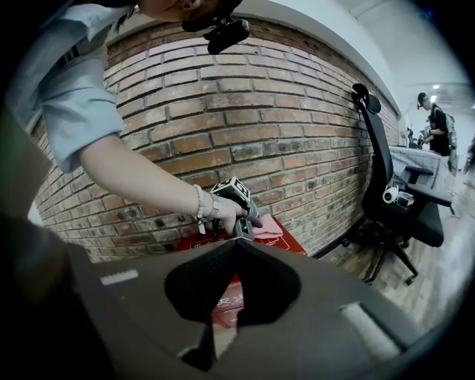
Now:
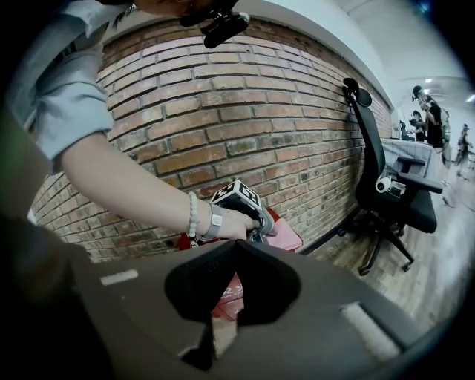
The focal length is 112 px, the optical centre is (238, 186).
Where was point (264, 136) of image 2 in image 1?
[271, 141]
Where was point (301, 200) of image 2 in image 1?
[307, 209]
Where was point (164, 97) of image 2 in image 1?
[168, 98]
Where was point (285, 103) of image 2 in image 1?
[293, 108]
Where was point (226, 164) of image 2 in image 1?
[230, 170]
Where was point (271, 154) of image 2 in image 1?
[277, 160]
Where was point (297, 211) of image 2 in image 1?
[302, 221]
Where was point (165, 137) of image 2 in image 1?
[168, 139]
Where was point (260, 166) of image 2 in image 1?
[265, 173]
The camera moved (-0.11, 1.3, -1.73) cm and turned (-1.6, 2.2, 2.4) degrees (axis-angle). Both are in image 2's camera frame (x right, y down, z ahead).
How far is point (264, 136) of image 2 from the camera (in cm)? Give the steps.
In image 1: (271, 141)
Lens distortion: small
Without the rotation = (271, 141) rotated by (1.6, -2.2, -2.4) degrees = (265, 137)
Disparity in x = 265 - 264 = 1 px, too small to triangulate
Depth ≈ 39.4 cm
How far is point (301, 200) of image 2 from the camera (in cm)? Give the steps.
In image 1: (307, 209)
Lens distortion: too large to triangulate
Depth ≈ 53.1 cm
